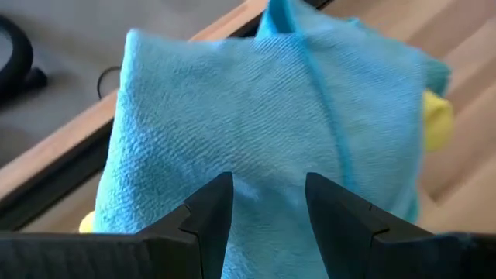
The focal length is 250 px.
What move in the plane normal to the approach direction makes the tool tip face the teal towel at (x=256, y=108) head-on? No need to be exact. Reply in plain English. Answer: The end effector points straight at the teal towel after shifting 1 cm left and 3 cm up.
How far ahead of your fingertips is the teal towel, counting only the way the gripper faces? No need to be exact. Reply in plain English. Answer: The fingertips would come level with the teal towel after a forward move of 2 cm.
